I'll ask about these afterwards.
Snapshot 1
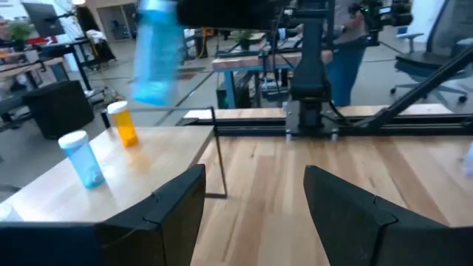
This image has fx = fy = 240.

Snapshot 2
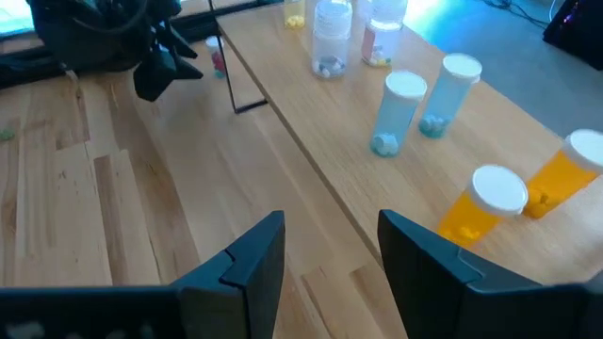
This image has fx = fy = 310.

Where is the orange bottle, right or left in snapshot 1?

left

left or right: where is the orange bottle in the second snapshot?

right

